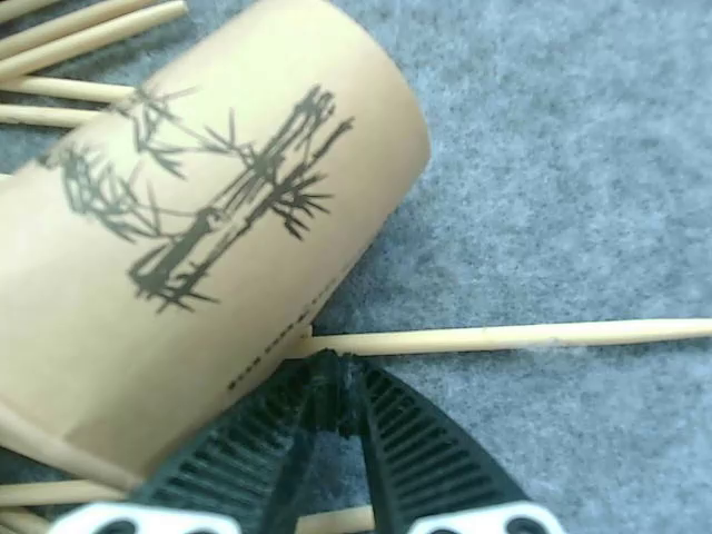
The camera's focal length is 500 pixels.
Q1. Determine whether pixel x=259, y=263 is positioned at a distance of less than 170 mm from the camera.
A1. Yep

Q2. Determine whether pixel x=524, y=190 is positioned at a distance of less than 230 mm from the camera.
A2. Yep

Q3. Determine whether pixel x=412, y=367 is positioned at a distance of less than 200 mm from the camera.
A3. Yep

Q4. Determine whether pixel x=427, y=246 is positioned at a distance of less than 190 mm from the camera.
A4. Yep

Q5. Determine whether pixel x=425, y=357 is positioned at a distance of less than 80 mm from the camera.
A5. Nope

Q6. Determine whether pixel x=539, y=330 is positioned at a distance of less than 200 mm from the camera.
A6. Yep

